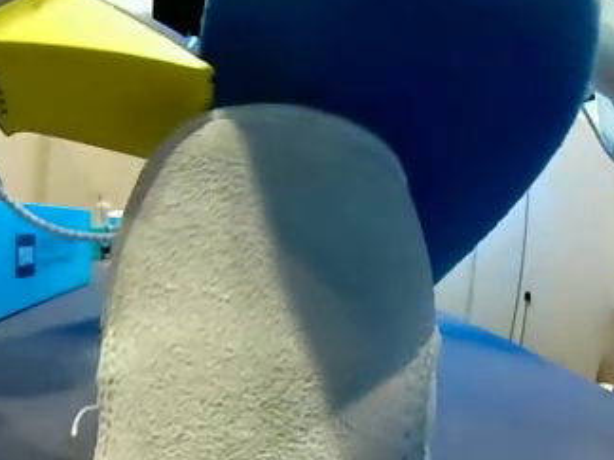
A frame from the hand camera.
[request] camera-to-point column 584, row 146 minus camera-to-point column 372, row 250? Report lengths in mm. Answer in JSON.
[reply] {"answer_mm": 2175}
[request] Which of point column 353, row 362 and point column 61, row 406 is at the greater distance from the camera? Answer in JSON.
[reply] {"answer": "point column 61, row 406"}
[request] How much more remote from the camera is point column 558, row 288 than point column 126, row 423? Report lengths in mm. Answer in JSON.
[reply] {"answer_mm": 2182}
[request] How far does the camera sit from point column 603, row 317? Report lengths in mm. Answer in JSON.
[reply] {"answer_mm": 2215}
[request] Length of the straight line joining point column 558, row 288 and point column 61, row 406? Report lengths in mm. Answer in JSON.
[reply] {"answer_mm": 2723}
